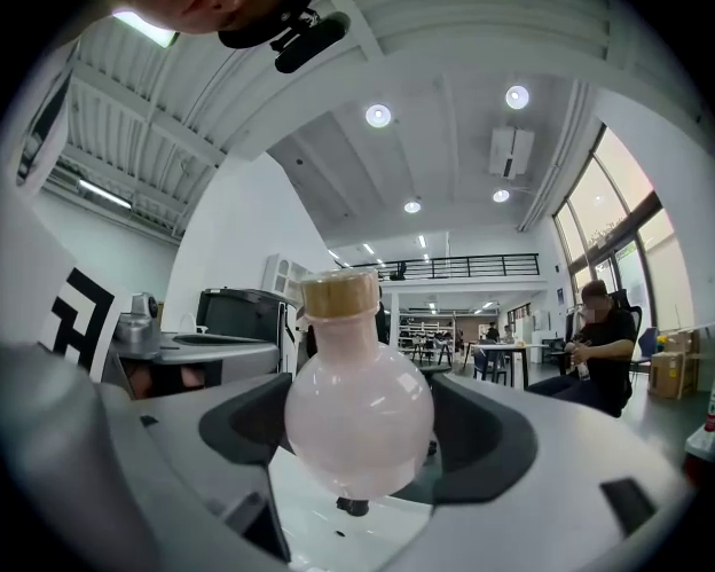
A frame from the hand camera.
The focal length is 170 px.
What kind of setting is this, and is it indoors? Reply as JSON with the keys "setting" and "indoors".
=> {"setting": "large open workspace with a high ceiling", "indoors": true}
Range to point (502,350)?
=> Approx. 146 centimeters
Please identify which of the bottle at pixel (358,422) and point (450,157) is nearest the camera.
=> The bottle at pixel (358,422)
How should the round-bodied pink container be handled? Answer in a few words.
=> Grip gently and keep it upright.
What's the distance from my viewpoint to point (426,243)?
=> Approx. 614 centimeters
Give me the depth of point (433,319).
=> Approx. 569 centimeters
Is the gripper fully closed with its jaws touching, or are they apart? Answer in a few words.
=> Open, with the jaws apart.
